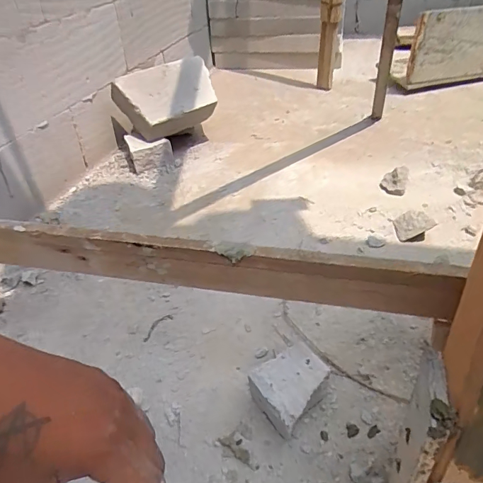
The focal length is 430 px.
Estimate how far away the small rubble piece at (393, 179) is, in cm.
107.5
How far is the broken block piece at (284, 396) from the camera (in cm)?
59.3
